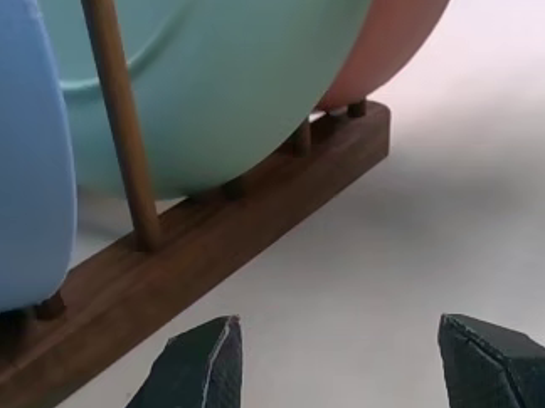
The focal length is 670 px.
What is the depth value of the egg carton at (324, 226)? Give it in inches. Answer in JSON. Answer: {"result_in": null}
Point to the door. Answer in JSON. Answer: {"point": null}
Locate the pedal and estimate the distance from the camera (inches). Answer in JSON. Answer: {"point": null, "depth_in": null}
